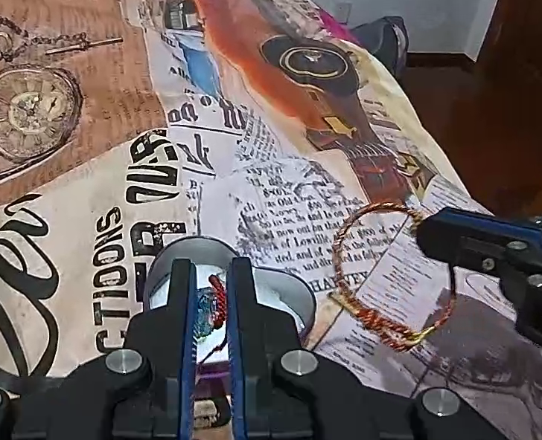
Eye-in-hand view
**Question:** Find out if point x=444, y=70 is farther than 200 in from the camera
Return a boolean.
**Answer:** false

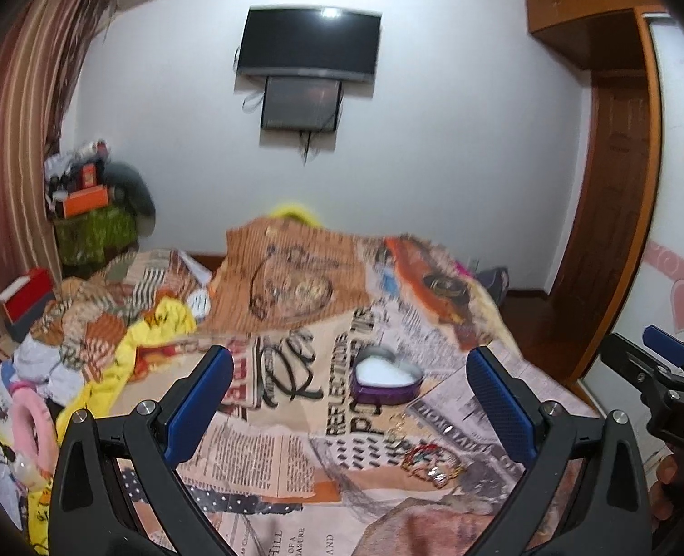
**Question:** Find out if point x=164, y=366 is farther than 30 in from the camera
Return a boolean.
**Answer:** false

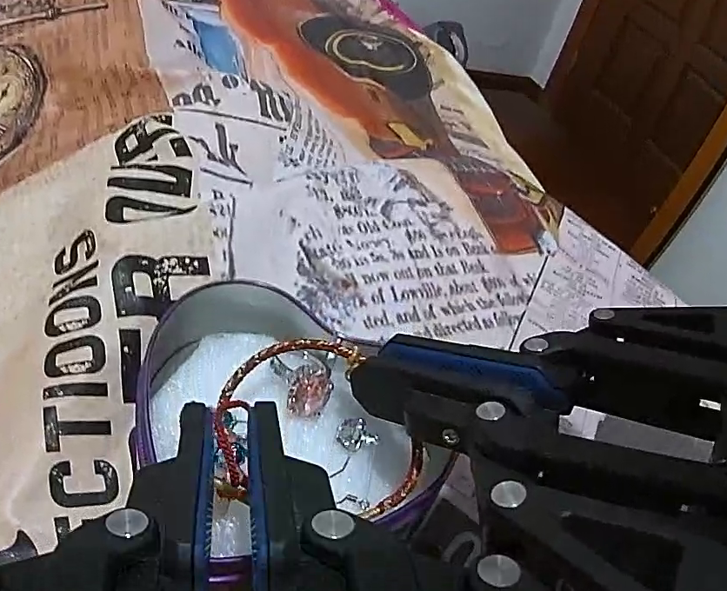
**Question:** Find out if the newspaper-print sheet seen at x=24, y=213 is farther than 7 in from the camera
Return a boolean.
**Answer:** true

